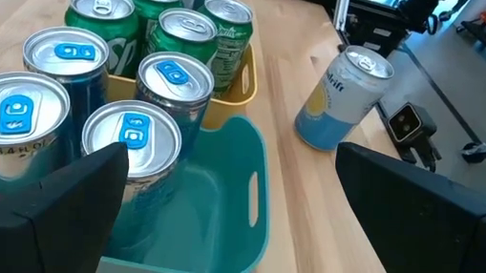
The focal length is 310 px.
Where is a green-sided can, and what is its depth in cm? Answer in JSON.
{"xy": [182, 34], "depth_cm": 27.8}
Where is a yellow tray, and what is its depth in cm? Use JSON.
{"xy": [225, 107], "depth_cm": 29.9}
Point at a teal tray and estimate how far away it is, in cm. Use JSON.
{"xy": [206, 240], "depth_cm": 27.9}
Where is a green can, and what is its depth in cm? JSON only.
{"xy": [100, 11], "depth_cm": 27.5}
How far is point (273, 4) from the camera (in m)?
0.70
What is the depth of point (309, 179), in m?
0.36
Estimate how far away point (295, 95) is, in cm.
47.1
